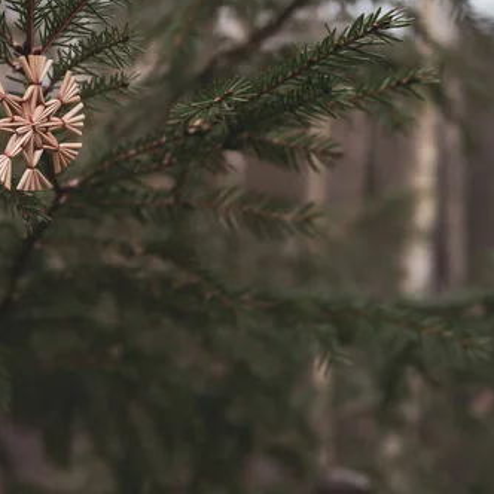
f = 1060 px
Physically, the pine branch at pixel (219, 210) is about 13.4 cm in length.
